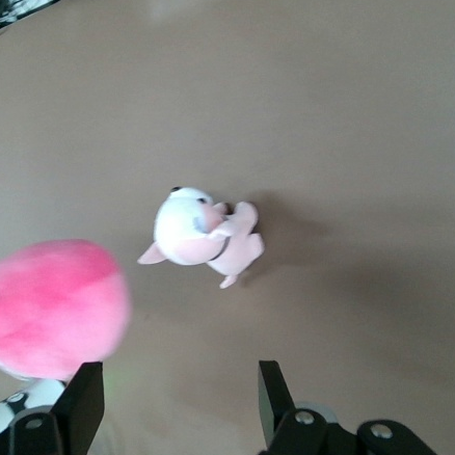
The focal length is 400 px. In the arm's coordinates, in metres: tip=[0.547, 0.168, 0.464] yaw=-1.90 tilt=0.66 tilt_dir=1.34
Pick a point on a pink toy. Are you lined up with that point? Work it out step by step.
Pink toy: pixel (47, 306)
Spot straight below the gripper: (412, 223)
Gap right in the image ≈ -0.287 m
Gap up in the image ≈ -0.067 m
Image right, in the arm's axes = (cos(yaw), sin(yaw)) = (cos(-1.90), sin(-1.90)) = (-0.323, -0.946)
Image up, in the arm's axes = (-sin(yaw), cos(yaw)) = (0.946, -0.323)
Move = gap right · image right + gap up · image up = -0.287 · (-0.323, -0.946) + (-0.067) · (0.946, -0.323) = (0.029, 0.293) m
Target = tip + move = (0.547, 0.168) + (0.029, 0.293) = (0.576, 0.461) m
Distance to move = √(0.029² + 0.293²) = 0.294 m
Lined up (within 0.02 m)? 0.294 ≥ 0.02, so no
